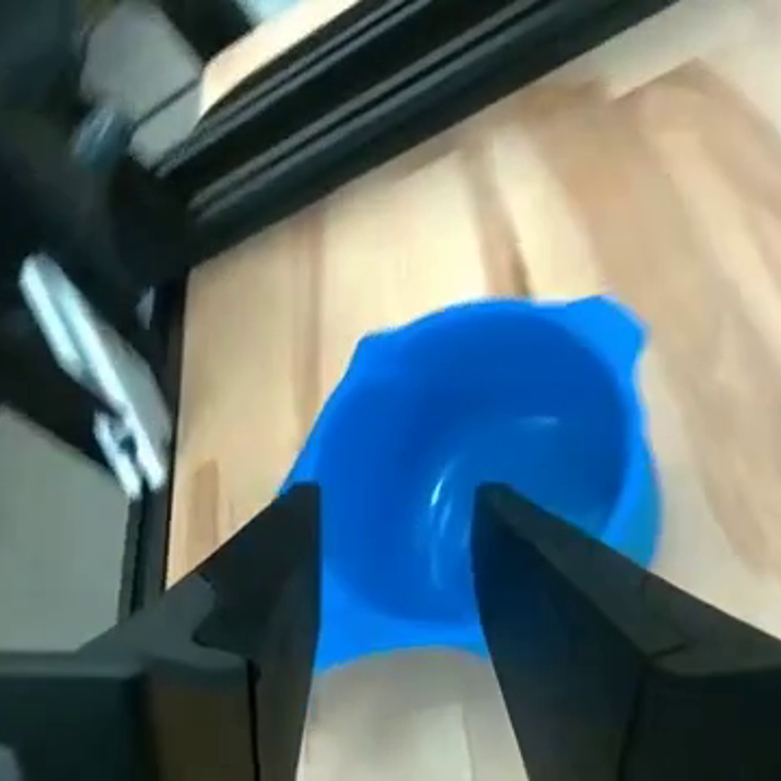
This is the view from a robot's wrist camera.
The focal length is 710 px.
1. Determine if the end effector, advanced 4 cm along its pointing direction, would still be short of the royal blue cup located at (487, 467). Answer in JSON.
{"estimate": true}
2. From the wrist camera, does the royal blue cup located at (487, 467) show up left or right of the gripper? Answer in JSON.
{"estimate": "right"}
